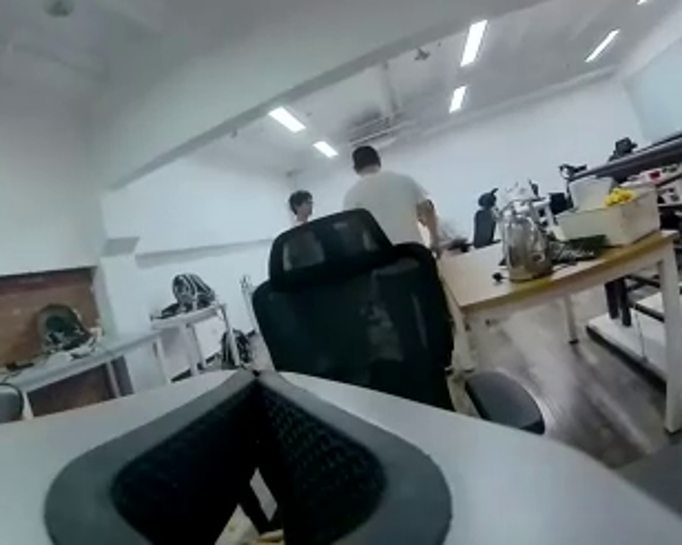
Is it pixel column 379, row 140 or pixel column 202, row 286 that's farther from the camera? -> pixel column 379, row 140
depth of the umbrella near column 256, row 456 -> not found
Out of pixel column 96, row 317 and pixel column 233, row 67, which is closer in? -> pixel column 233, row 67
